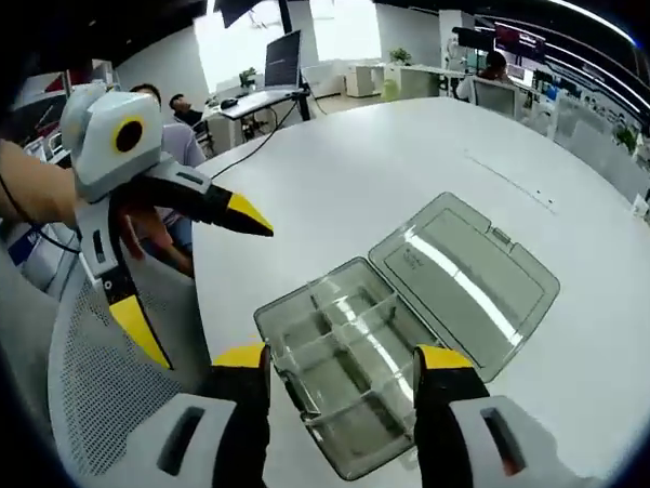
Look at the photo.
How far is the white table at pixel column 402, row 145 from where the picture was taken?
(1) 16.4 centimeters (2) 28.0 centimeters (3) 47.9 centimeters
3
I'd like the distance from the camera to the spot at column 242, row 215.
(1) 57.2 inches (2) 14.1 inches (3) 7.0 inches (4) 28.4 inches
3
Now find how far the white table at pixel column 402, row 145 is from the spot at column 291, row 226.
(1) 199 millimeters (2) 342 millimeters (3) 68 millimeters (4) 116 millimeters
2
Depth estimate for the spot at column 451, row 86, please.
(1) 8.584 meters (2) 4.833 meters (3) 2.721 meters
3
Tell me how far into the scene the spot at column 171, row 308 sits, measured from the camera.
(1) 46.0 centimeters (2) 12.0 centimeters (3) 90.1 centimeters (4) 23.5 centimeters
4
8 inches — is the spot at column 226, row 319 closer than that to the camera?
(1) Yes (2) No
2
